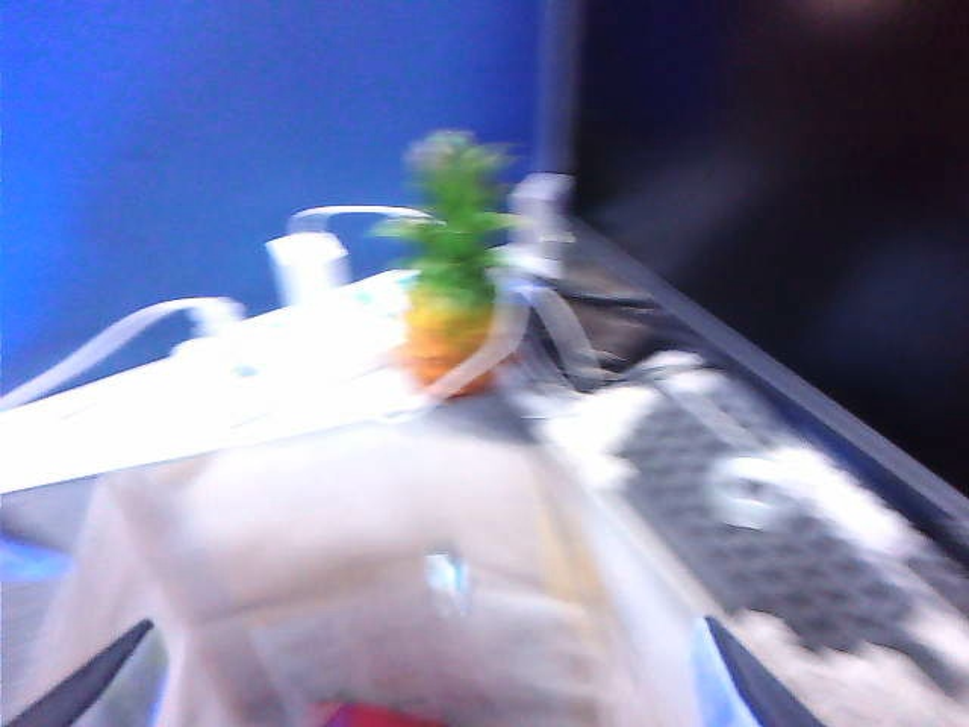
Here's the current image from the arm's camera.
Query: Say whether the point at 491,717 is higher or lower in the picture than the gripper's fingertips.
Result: Lower.
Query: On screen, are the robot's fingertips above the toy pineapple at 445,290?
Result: No.
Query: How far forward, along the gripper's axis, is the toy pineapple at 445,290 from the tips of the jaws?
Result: 40.1 cm.
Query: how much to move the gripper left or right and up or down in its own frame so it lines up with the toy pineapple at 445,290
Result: Left 3.5 cm and down 14.0 cm.
